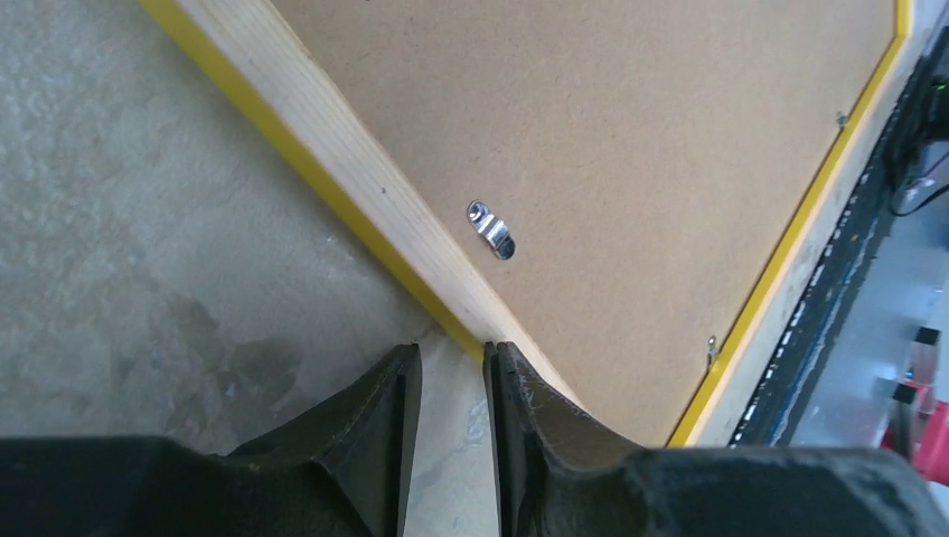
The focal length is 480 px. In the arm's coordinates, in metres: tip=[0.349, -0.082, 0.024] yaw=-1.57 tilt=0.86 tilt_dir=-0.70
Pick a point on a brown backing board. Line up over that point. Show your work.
Brown backing board: at (627, 118)
Where the gripper would land: (434, 342)
Gap right in the image ≈ 0.086 m
Gap up in the image ≈ 0.076 m
Image right, in the arm's axes = (cos(yaw), sin(yaw)) = (cos(-1.57), sin(-1.57)) = (0.001, -1.000)
Image up, in the arm's axes = (-sin(yaw), cos(yaw)) = (1.000, 0.001)
Move = gap right * image right + gap up * image up = 0.086 * (0.001, -1.000) + 0.076 * (1.000, 0.001) = (0.076, -0.086) m
Goal = tip + move = (0.349, -0.082) + (0.076, -0.086) = (0.425, -0.168) m
Length of the move = sqrt(0.076^2 + (-0.086)^2) = 0.115 m
Already lined up (within 0.02 m)? 0.115 >= 0.02, so no
